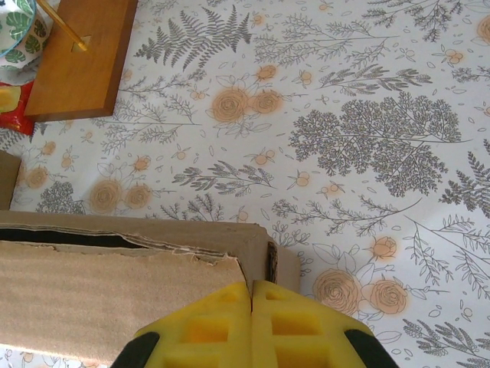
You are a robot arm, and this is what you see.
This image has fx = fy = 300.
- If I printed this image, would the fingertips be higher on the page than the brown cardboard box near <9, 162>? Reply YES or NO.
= NO
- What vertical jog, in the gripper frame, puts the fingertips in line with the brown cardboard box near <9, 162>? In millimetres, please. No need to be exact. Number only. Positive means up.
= -58
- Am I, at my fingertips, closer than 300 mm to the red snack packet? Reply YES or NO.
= NO
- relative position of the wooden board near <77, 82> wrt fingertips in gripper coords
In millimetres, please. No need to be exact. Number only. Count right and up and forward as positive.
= (-214, 29, 327)
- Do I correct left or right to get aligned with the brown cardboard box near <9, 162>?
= left
